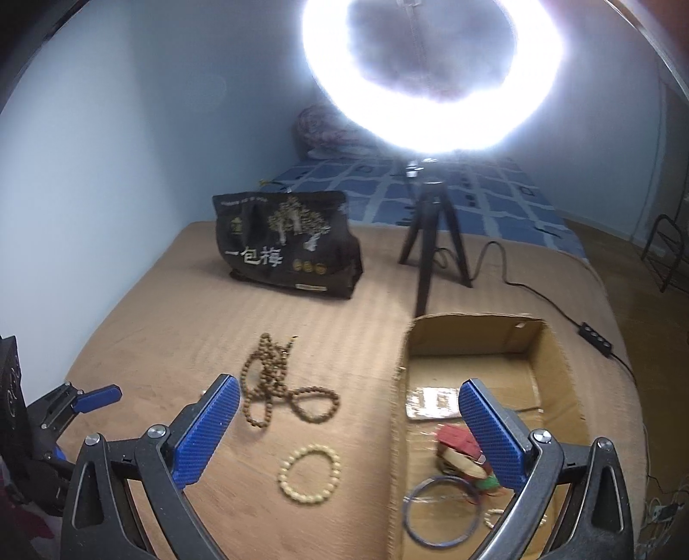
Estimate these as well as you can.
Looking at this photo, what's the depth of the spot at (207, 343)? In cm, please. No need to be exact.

34 cm.

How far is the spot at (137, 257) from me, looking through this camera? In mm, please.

483 mm.

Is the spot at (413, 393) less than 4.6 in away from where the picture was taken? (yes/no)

No.

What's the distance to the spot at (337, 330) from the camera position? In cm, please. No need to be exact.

34 cm.

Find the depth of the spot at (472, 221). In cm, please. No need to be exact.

55 cm.

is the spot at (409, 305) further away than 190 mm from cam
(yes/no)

Yes.

